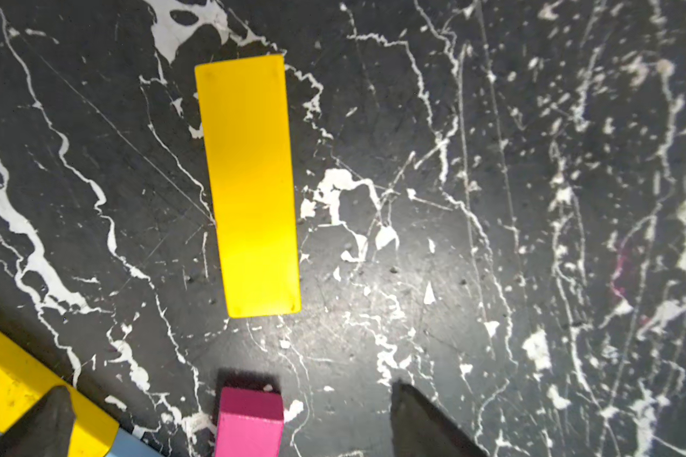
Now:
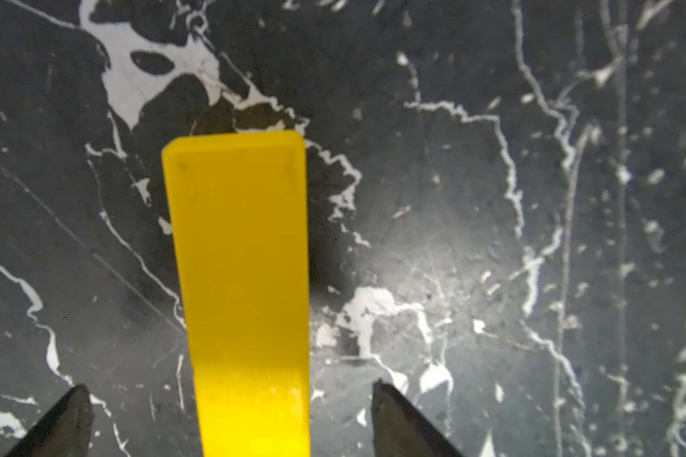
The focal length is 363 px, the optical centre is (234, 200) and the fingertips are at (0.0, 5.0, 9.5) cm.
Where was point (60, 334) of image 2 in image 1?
[118, 222]
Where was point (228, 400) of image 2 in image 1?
[241, 243]
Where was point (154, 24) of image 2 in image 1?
out of view
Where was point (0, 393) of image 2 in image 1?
[71, 275]
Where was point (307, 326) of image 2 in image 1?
[293, 199]
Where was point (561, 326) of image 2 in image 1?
[467, 190]
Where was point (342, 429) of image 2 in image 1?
[323, 286]
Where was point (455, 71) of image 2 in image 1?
[377, 13]
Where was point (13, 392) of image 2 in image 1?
[81, 273]
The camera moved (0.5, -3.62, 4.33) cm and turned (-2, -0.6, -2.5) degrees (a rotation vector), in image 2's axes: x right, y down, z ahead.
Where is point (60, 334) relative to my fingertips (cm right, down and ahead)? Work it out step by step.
Match in image 1: (118, 222)
Lens distortion: small
Corrected for the turn = (118, 222) rotated by (2, 0.6, 2.5) degrees = (122, 204)
Disparity in y = 204 - 334 = -130 px
Pixels from centre = 204 - 200 = 4 px
Depth = (focal length * move down - pixels from centre * move ahead) / disparity = (363 * (-3.62) - 4 * 4.33) / (-130) = (-1314.06 - 17.32) / (-130) = -1331.38 / (-130) = 10.2 cm
Right of the camera ≈ -4.9 cm
Down from the camera ≈ 3.5 cm
Offset = (right, down, depth) - fingertips = (-4.9, 3.5, 10.2) - (0.0, 5.0, 9.5) = (-4.9, -1.5, 0.7) cm
Between the fingers? maybe
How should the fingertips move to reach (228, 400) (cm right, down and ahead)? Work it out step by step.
Match in image 1: (241, 243)
Lens distortion: small
Corrected for the turn = (241, 243) rotated by (2, 0.6, 2.5) degrees = (243, 231)
Disparity in y = 231 - 400 = -169 px
Pixels from centre = 231 - 200 = 31 px
Depth = (focal length * move down - pixels from centre * move ahead) / disparity = (363 * (-3.62) - 31 * 4.33) / (-169) = (-1314.06 - 134.23) / (-169) = -1448.29 / (-169) = 8.6 cm
Right of the camera ≈ -0.1 cm
Down from the camera ≈ 4.4 cm
Offset = (right, down, depth) - fingertips = (-0.1, 4.4, 8.6) - (0.0, 5.0, 9.5) = (-0.1, -0.6, -0.9) cm
Between the fingers? maybe
